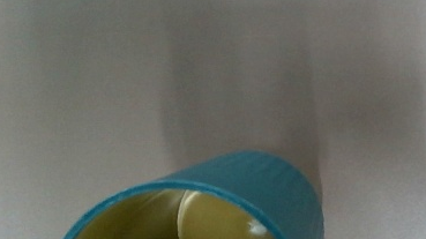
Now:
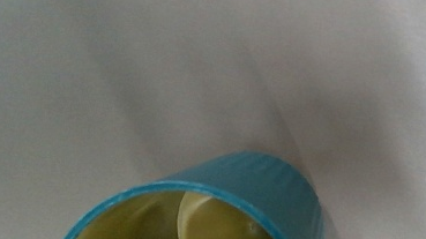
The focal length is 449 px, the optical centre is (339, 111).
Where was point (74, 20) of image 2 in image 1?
[155, 54]
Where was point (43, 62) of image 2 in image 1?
[110, 80]
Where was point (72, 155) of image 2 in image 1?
[105, 177]
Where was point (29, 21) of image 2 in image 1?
[112, 36]
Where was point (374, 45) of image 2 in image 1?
out of view
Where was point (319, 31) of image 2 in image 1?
[383, 163]
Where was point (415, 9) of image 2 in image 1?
out of view
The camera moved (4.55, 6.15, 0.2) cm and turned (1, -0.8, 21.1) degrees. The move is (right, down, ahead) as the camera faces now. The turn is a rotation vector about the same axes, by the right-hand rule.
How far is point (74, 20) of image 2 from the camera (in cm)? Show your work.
Same point in image 1: (155, 54)
Lens distortion: small
With the camera's turn undone = (155, 54) rotated by (-1, 0.8, -21.1) degrees = (156, 130)
Parallax in y = 130 - 20 = 110 px
Pixels from centre = 130 - 111 = 19 px
Depth = (focal length * move down - pixels from centre * move ahead) / parallax = (449 * 6.15 - 19 * 0.2) / 110 = (2761.35 - 3.8) / 110 = 2757.55 / 110 = 25.1 cm
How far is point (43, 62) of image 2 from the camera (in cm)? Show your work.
Same point in image 1: (110, 80)
Lens distortion: too large to triangulate
Depth by eye ~ 25.1 cm
